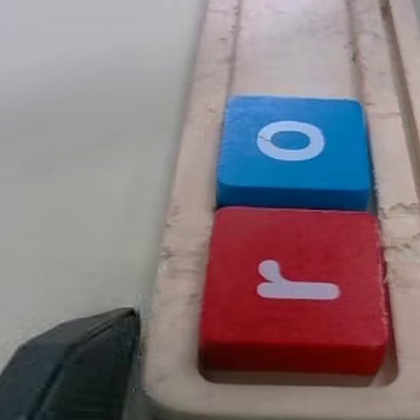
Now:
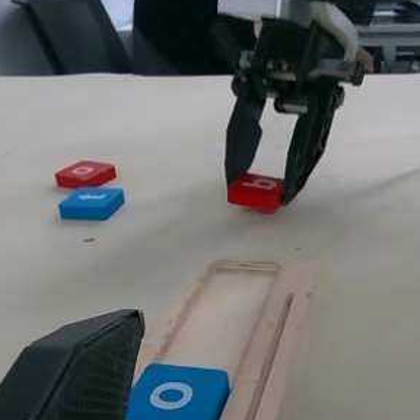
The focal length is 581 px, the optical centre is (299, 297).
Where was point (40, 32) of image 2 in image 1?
out of view
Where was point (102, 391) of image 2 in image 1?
on the gripper
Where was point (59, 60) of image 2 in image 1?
out of view
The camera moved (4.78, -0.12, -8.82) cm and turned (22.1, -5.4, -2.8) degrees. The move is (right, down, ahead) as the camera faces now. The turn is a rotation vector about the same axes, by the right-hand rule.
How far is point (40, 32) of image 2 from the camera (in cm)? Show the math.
Match in image 1: out of view, so can't triangulate
Estimated depth ≈ 123.9 cm
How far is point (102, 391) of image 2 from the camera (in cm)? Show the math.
Match in image 1: it moves with the camera, so can't triangulate
Estimated depth ≈ 8.3 cm
